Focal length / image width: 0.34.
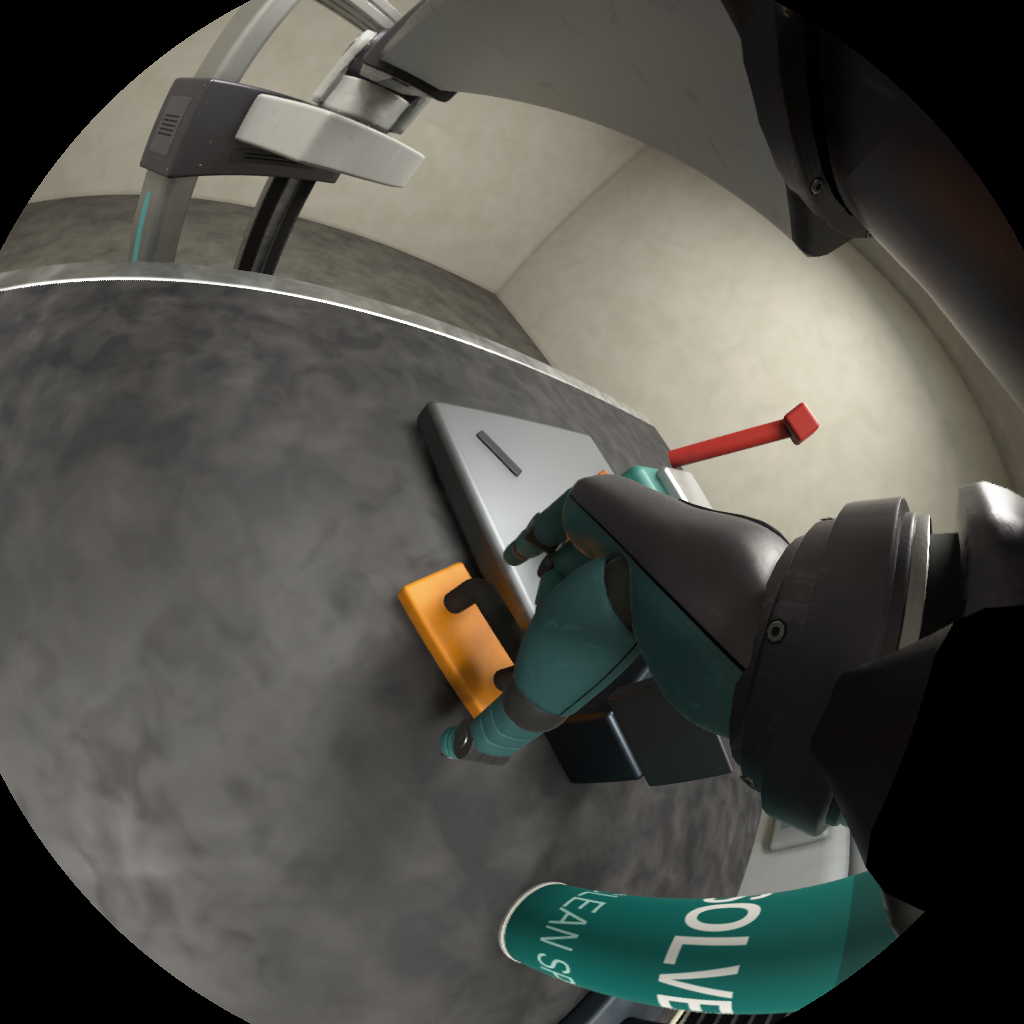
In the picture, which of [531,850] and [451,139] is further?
[451,139]

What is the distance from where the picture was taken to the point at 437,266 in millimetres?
3542

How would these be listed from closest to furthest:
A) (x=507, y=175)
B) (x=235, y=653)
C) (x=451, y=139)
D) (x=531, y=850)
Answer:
1. (x=235, y=653)
2. (x=531, y=850)
3. (x=451, y=139)
4. (x=507, y=175)

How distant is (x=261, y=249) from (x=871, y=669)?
104.5 cm

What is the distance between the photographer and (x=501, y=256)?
12.391 feet

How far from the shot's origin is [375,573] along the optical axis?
0.192m

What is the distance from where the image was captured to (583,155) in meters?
2.558

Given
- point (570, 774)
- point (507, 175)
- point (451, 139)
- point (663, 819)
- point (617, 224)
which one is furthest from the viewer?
point (617, 224)

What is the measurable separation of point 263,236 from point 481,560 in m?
0.941

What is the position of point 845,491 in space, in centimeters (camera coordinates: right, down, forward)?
(281.5, -17.3, 195.7)

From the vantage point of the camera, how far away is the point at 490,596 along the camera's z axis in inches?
6.98

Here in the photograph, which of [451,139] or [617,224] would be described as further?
[617,224]

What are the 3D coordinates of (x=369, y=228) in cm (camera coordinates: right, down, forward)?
(-156.4, -311.1, 267.5)

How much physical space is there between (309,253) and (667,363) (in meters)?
3.389

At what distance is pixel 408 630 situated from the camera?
0.611 ft

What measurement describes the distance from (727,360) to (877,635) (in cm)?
350.8

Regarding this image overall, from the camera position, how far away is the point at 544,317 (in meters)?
3.859

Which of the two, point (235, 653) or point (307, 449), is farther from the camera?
point (307, 449)

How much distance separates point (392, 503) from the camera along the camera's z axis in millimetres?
228

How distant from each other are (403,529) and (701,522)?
0.193m

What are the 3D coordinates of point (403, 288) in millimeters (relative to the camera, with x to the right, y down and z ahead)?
(-962, -1982, 2528)

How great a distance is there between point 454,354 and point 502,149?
4211 millimetres

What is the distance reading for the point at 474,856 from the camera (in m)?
0.122
